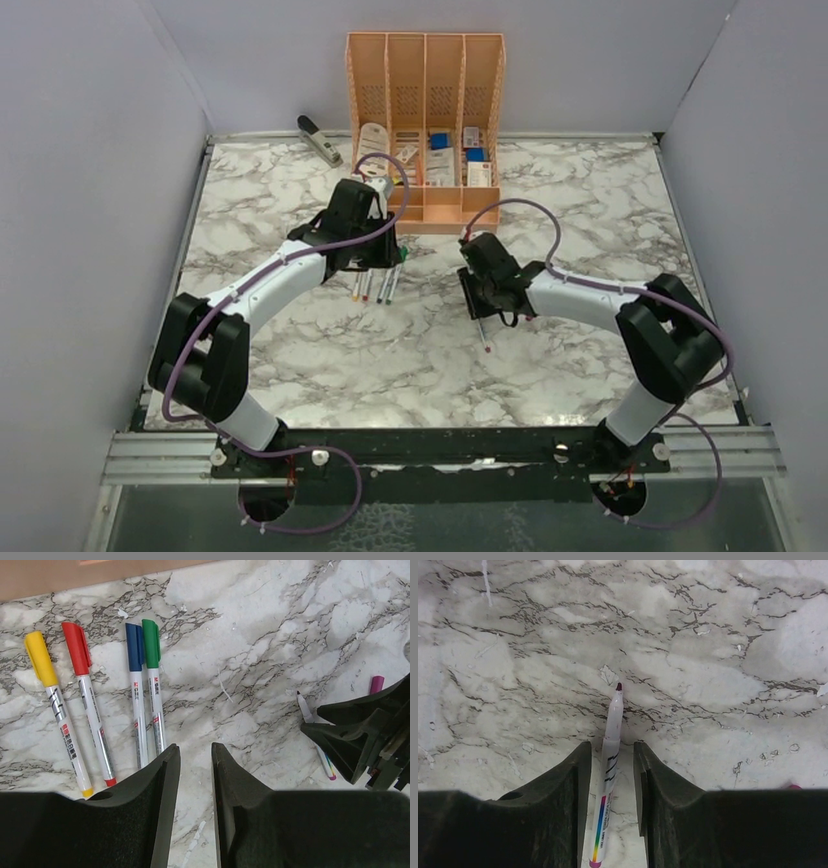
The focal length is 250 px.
> Could you estimate how far the magenta pen cap at [376, 683] is from the camera, in millimetres?
Estimated at 327 mm.
> Compare the depth of the point at [80, 839] and the point at [200, 723]; which is closer to the camera?
Going with the point at [80, 839].
> Now find how far the point at [9, 698] is from the magenta pen cap at [376, 683]. (in millimetres)
About 402 mm apart.
> Find the depth of the point at [374, 611]. (in millimetres)
Close to 315 mm.
